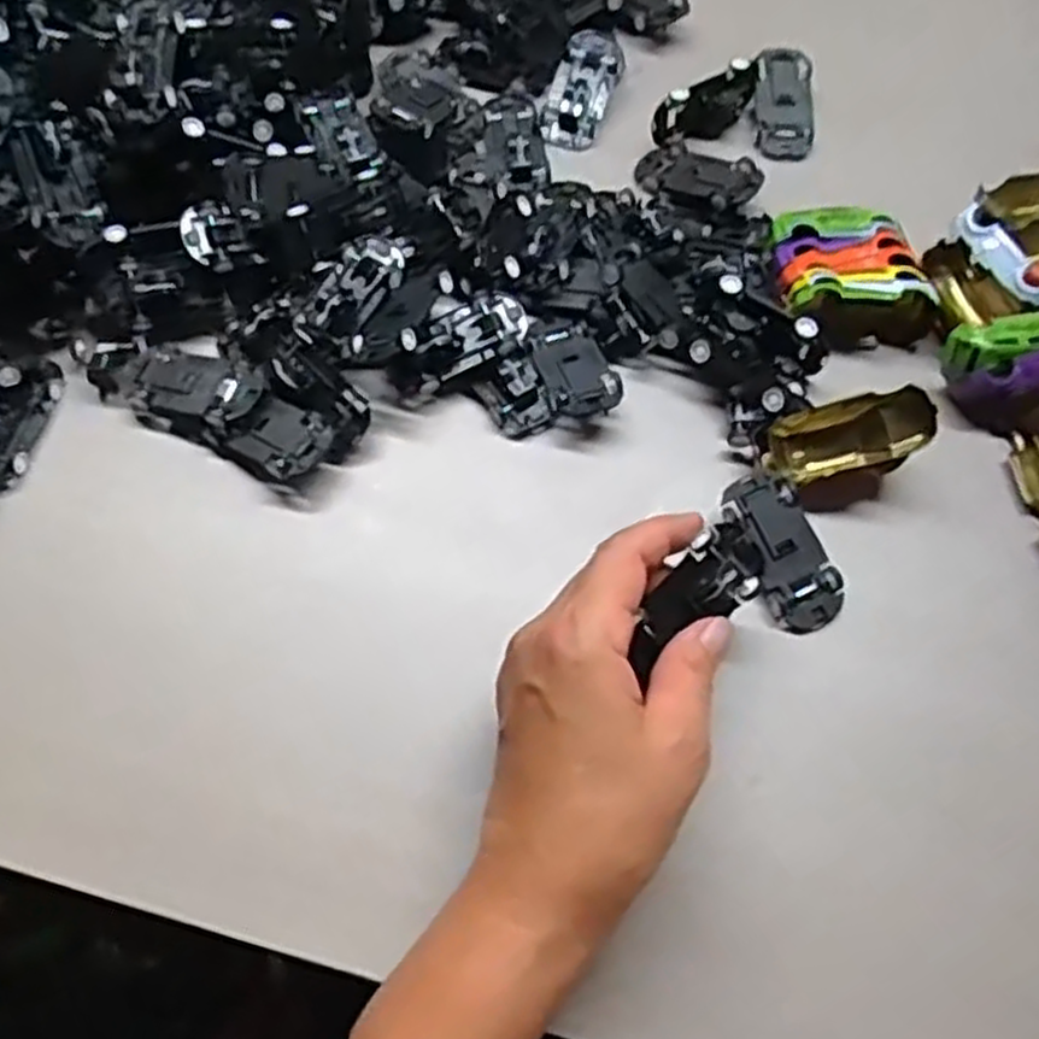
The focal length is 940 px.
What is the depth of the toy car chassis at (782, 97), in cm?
50.9
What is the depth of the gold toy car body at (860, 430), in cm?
40.7
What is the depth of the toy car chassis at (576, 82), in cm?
51.1
